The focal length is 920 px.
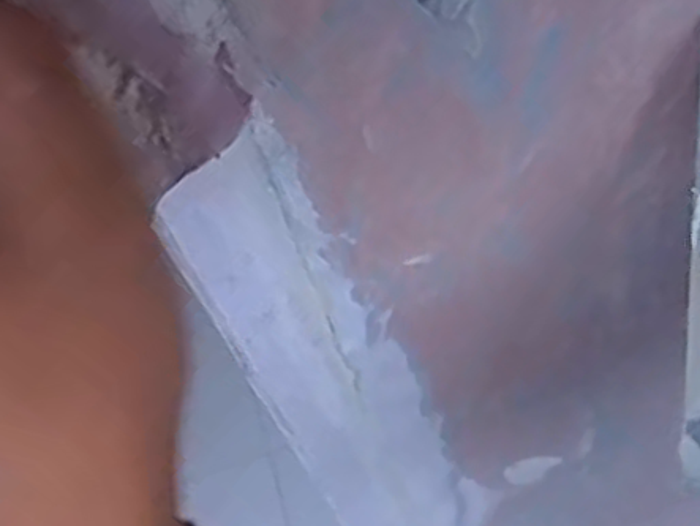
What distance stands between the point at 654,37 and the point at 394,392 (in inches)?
9.64

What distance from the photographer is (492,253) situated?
43.4 centimetres

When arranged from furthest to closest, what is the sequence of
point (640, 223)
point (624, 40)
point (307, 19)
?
1. point (640, 223)
2. point (624, 40)
3. point (307, 19)

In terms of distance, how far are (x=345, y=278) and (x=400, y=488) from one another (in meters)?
0.24

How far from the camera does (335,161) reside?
1.187 ft

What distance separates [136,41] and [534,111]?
0.18 meters

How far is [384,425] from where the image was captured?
53.9 centimetres

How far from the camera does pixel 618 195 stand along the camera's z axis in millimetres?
415

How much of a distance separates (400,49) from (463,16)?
0.080ft

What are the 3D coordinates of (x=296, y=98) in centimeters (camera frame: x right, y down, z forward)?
(-1.7, -5.6, 33.0)

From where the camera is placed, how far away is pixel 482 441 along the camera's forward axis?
0.59 m

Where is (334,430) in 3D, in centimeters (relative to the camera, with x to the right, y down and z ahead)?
(-0.8, 9.5, 52.6)

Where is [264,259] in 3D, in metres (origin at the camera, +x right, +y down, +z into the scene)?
(-0.034, -0.001, 0.399)

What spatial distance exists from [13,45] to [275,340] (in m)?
0.29

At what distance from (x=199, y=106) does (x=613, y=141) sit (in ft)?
0.65

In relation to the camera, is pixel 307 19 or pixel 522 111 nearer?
pixel 307 19

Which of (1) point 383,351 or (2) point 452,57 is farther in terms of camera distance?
(1) point 383,351

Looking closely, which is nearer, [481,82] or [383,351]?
[481,82]

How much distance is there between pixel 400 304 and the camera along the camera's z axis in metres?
0.44

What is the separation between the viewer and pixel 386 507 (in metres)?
0.63

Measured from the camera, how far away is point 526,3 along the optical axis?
319 mm

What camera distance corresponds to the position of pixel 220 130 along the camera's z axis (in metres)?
0.27

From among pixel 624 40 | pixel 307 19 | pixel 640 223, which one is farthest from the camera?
pixel 640 223
